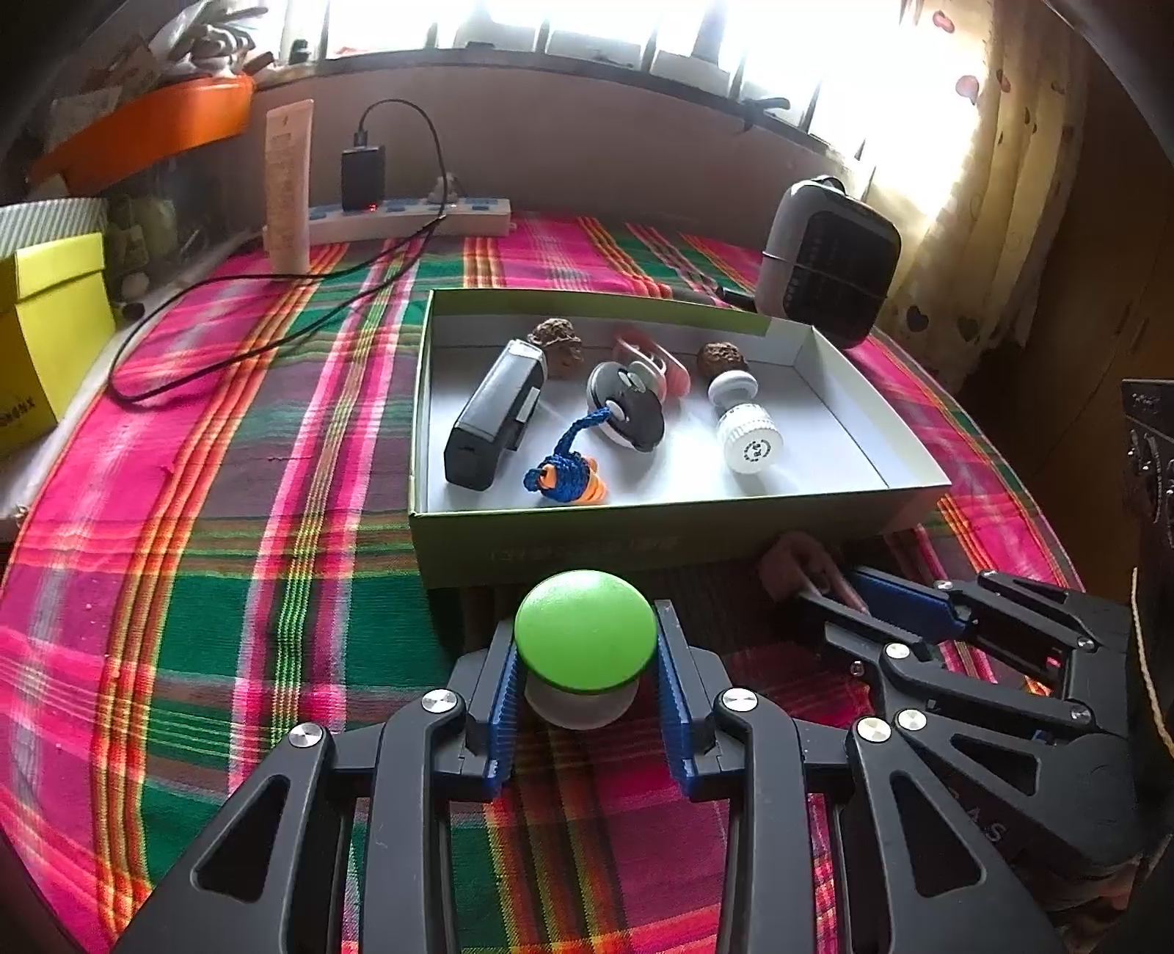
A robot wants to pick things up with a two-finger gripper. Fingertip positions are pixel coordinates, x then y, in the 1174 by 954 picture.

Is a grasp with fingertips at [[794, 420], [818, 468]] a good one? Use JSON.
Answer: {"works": false, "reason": "misses"}

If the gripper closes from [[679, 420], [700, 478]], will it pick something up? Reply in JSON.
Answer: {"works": false, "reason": "misses"}

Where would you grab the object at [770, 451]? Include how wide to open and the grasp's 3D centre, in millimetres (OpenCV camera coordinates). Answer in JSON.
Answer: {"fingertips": [[715, 408], [761, 509]], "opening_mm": 65, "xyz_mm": [68, -20, 197]}

